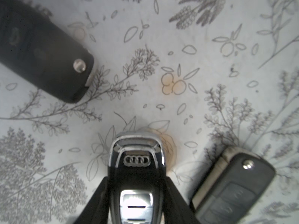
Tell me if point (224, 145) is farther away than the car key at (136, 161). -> Yes.
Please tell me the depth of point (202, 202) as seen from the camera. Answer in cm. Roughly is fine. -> I'd say 10 centimetres.
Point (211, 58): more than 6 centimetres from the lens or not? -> Yes.
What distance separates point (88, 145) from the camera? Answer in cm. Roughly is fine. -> Around 9 centimetres.
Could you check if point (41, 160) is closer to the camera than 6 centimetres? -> No.
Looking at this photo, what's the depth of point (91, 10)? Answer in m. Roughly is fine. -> Estimated at 0.07 metres.
